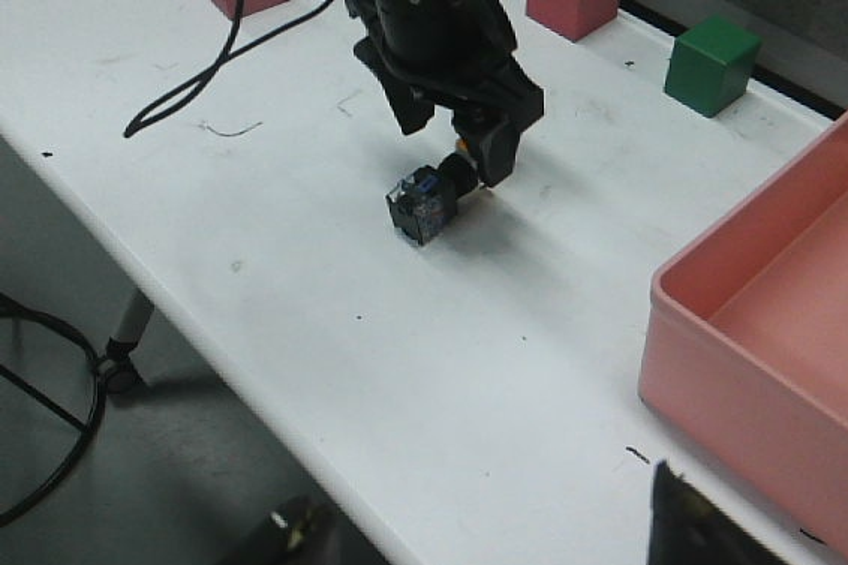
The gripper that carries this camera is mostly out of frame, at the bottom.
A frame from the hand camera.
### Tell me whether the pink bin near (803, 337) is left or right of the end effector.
In this image, the pink bin near (803, 337) sits on the gripper's right.

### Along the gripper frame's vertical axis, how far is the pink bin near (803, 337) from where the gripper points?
The gripper's vertical error to the pink bin near (803, 337), expressed in its own frame, is 8.8 cm down.

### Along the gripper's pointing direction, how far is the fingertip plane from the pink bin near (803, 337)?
Only counting the approach direction, the pink bin near (803, 337) is forward of the fingertip plane by 33.4 cm.

